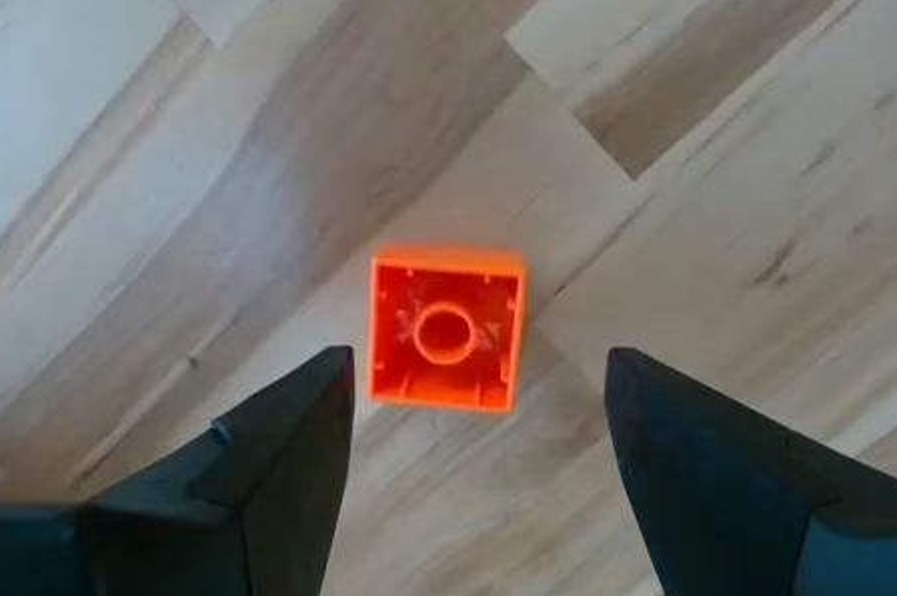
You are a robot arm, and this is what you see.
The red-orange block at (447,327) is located 0.034 metres from the end effector's fingertips.
